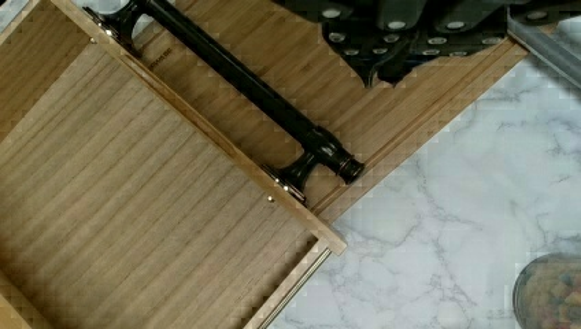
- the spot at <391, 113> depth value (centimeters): 43.2
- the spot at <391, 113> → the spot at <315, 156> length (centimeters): 11.1
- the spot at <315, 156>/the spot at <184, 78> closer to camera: spot at <315, 156>
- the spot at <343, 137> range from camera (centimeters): 43.5
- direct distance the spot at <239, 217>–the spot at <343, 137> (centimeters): 13.4
